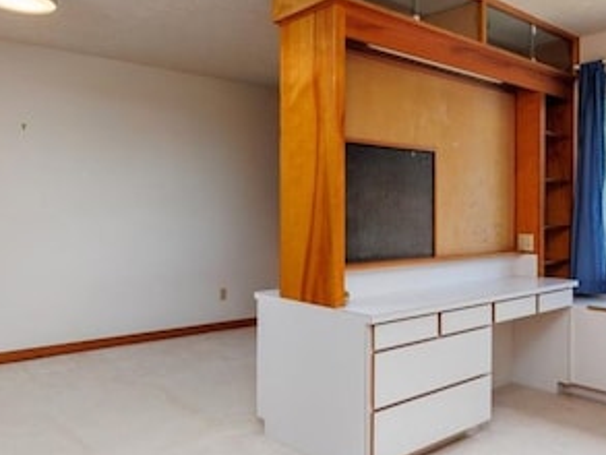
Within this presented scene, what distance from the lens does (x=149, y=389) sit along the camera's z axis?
405 cm

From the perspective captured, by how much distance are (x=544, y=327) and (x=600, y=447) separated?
42.0 inches

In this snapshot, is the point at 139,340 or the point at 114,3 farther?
the point at 139,340

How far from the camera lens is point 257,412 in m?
3.38

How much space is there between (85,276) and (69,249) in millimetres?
276

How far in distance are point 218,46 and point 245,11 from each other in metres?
0.94

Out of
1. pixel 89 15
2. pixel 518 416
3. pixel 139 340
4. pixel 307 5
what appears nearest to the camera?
pixel 307 5

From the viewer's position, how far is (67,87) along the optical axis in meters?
5.07

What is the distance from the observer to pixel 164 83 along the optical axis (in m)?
5.59

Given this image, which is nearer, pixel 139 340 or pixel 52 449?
pixel 52 449

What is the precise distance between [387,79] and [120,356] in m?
3.30

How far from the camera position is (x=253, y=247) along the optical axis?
628cm

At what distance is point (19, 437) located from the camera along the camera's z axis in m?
3.27

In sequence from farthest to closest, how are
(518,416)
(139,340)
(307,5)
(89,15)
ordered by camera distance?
1. (139,340)
2. (89,15)
3. (518,416)
4. (307,5)

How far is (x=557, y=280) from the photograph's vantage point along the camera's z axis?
382 cm

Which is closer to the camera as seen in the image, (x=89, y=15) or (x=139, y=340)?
(x=89, y=15)

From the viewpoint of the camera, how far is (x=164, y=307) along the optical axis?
5.67m

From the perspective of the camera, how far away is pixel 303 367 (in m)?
2.92

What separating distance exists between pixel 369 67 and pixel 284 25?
51 cm

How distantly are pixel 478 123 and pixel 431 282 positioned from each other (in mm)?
1167

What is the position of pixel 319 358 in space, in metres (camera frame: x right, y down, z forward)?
(0.10, 0.65, 2.81)

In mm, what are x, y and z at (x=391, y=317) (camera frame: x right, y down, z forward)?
(426, 417, 2586)

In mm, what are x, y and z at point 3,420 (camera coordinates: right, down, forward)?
(-1726, 1128, 3518)
